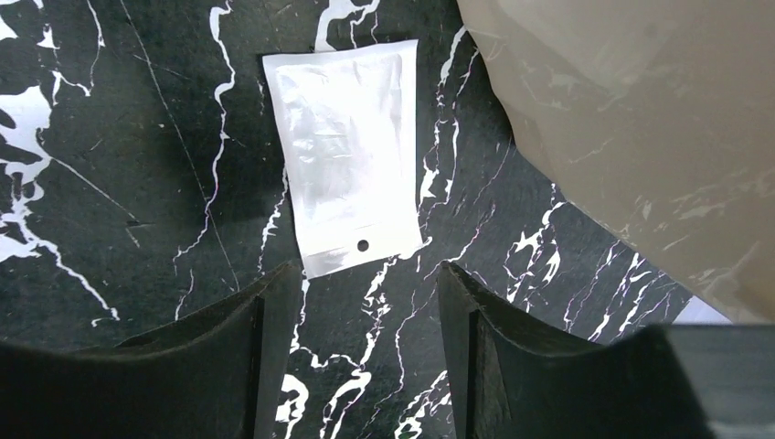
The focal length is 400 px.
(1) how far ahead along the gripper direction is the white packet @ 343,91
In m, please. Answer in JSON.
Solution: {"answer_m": 0.055}
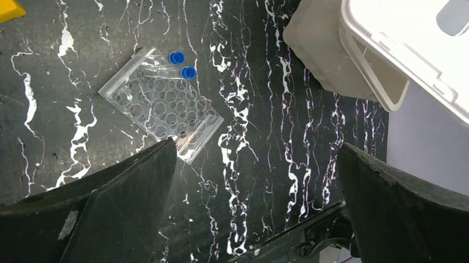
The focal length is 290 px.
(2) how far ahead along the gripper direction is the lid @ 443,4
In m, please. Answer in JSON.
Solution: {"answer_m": 0.206}
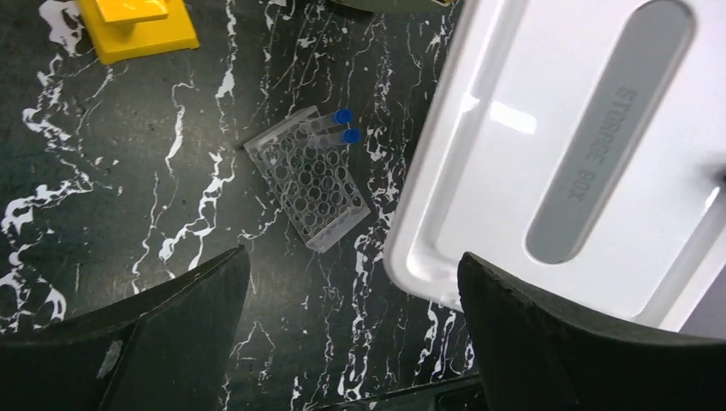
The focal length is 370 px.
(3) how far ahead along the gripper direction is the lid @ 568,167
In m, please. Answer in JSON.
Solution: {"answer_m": 0.091}
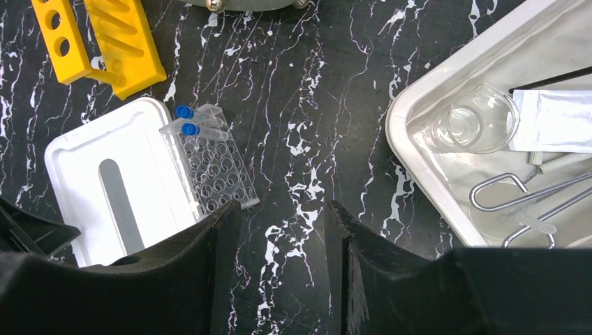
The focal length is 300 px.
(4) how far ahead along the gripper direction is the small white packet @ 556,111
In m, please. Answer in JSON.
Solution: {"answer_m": 0.142}
